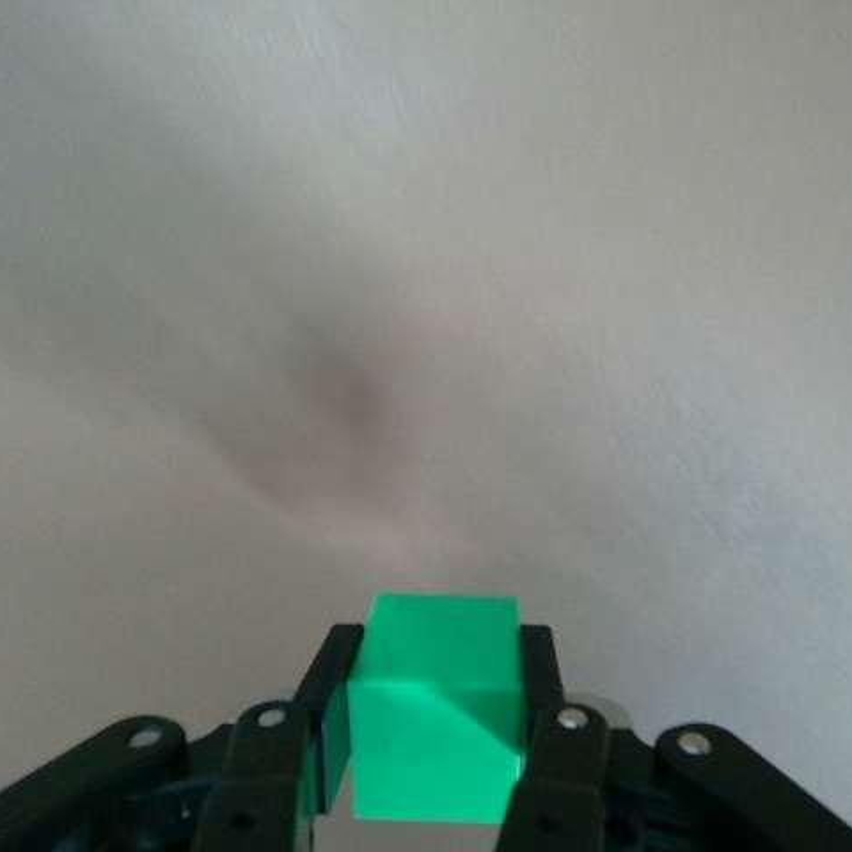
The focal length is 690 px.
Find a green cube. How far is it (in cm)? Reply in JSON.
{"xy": [435, 705], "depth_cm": 12.6}
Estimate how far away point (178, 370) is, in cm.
20.1
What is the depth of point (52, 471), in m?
0.208
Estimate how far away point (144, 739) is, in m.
0.108
